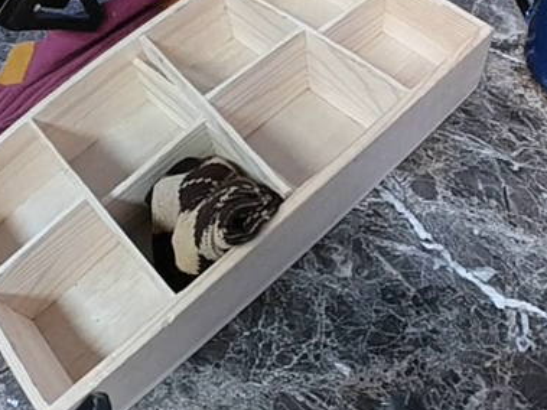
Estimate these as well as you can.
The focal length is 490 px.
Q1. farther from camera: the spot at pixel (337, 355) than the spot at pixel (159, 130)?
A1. no

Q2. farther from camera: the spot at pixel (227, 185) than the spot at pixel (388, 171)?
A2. no

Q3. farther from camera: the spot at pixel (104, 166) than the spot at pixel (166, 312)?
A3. yes

